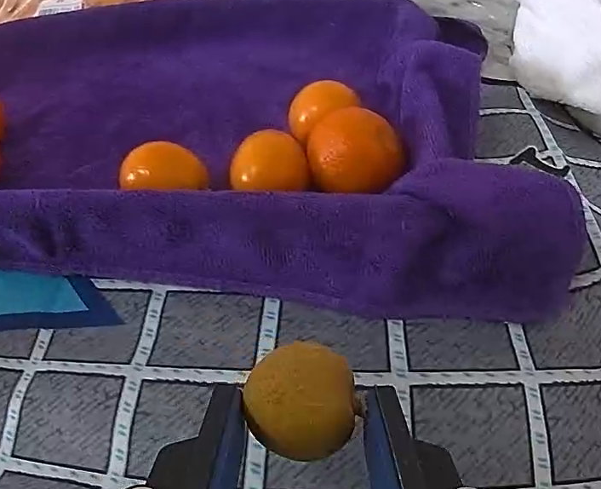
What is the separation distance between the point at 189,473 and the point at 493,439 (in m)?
0.098

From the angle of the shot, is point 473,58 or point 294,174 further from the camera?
point 473,58

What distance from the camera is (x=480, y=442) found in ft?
0.464

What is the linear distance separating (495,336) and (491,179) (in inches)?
2.10

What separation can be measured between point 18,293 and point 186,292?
0.246 ft

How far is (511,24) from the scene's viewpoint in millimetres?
337

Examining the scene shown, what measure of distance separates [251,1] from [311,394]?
28.6 centimetres

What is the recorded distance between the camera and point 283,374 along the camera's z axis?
11.2cm

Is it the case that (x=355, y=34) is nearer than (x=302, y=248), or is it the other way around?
(x=302, y=248)

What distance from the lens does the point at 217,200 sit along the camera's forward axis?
0.567ft

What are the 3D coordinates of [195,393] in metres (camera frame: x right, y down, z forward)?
(-0.034, 0.047, 0.160)

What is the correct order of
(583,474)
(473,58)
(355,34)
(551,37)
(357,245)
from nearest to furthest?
(583,474) < (357,245) < (473,58) < (551,37) < (355,34)

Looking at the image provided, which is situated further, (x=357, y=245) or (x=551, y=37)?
(x=551, y=37)

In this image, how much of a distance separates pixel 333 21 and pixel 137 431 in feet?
0.877

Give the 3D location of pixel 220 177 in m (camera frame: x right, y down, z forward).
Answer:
(-0.035, -0.030, 0.230)

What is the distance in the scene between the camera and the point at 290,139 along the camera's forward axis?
205mm

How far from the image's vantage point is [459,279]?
169 mm

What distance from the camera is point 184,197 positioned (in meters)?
0.175

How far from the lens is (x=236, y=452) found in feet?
0.328

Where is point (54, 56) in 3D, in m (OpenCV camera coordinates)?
(-0.176, -0.137, 0.332)

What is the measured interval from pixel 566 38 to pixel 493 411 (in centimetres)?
20.7

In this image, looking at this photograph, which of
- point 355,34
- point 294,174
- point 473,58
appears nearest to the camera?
point 294,174

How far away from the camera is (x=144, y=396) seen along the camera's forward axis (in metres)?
0.160
